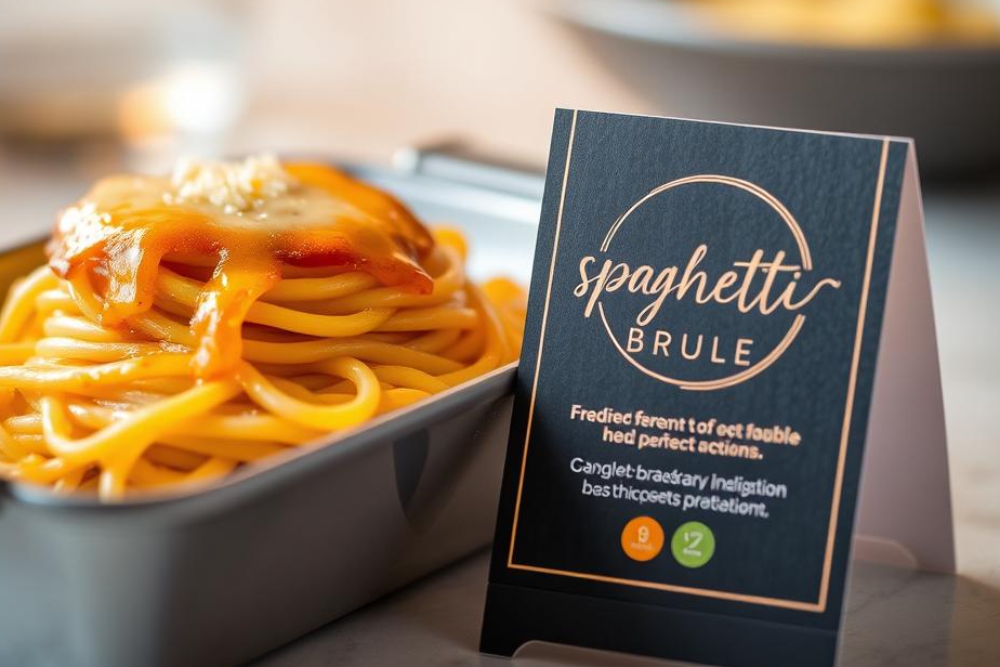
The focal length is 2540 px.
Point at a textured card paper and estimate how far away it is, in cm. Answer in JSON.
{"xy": [716, 393], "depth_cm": 51.7}
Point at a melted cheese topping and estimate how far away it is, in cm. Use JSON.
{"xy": [232, 239], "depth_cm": 54.7}
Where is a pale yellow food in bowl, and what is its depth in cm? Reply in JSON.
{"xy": [846, 2], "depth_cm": 87.0}
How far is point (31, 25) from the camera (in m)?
0.846
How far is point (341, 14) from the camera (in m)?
1.051
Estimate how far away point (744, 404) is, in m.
0.515
